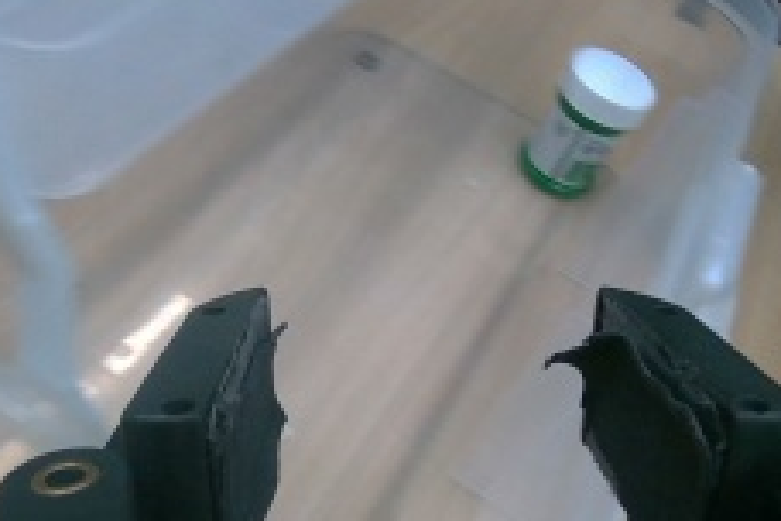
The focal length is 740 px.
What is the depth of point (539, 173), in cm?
35.0
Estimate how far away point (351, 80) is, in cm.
36.3
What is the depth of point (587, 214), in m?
0.353
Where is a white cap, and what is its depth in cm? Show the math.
Pixel: (608, 90)
Opposite edges: (572, 65), (646, 114)
Size in pixels = √((646 - 572)² + (114 - 65)²) = 89 px
Actual size ≈ 3.8 cm
Distance from the camera = focal length · actual size / size in pixels = 740 · 3.8 / 89 = 31.6 cm
